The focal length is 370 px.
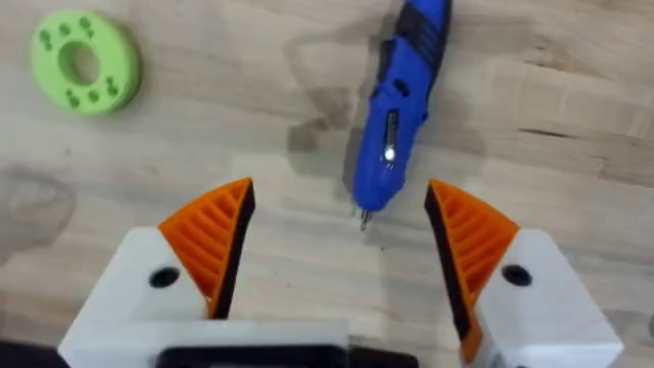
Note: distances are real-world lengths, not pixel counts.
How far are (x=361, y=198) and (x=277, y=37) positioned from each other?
0.167 meters

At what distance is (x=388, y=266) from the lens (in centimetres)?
40.9

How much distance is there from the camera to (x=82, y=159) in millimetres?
376

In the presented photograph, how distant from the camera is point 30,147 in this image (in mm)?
373

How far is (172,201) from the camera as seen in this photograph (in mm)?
389

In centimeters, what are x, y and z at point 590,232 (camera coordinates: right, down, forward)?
(27.4, 5.7, 39.6)

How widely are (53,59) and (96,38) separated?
45 millimetres

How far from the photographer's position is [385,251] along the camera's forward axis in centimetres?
40.4

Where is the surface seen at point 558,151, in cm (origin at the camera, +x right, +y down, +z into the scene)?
(22.5, -2.7, 37.1)

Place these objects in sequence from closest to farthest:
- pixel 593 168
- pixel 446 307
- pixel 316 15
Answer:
pixel 316 15, pixel 593 168, pixel 446 307

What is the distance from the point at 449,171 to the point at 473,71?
98mm

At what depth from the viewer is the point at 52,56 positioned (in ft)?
1.082

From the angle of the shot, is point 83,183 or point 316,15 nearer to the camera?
point 316,15

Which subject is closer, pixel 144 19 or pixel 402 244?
pixel 144 19

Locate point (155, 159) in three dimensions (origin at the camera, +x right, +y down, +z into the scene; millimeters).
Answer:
(-177, -19, 376)

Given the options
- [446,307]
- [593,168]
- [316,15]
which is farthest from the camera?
[446,307]

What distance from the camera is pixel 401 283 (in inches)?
16.32

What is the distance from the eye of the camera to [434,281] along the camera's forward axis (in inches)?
16.29

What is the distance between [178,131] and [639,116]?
1.469 feet

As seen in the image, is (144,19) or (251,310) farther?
(251,310)

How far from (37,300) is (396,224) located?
41.5 centimetres

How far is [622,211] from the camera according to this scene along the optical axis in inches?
15.29

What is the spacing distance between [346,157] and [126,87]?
21.3cm
